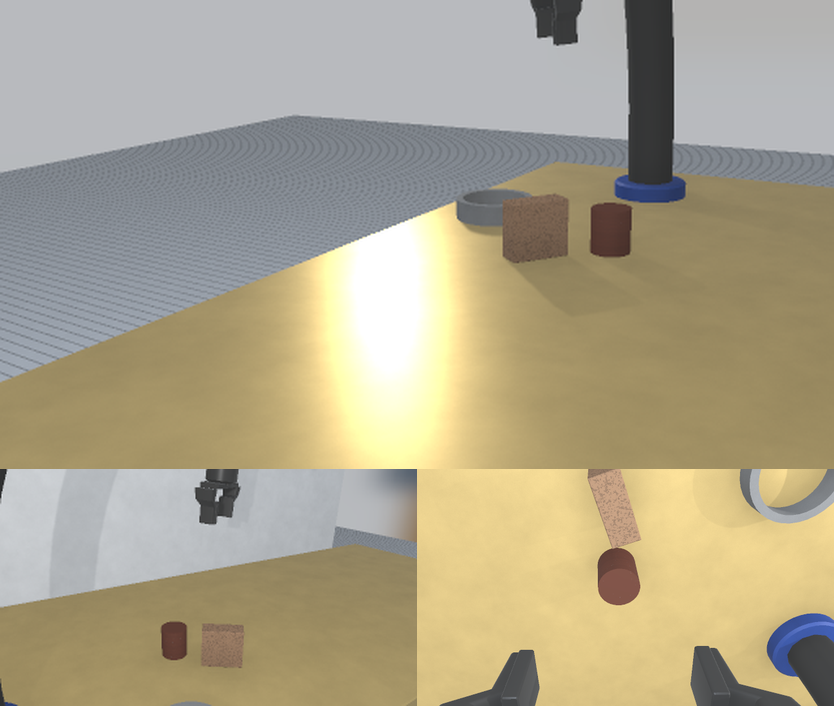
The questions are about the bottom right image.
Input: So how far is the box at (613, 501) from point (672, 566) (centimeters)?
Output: 12.8 cm
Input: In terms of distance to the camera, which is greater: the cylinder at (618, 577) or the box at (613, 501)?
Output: the cylinder
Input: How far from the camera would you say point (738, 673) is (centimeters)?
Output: 46.2 cm
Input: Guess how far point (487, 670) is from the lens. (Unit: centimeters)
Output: 42.6 cm
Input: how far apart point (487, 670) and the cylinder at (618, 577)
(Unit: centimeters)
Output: 23.7 cm
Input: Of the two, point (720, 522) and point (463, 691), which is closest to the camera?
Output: point (720, 522)
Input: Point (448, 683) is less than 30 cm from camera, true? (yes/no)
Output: no
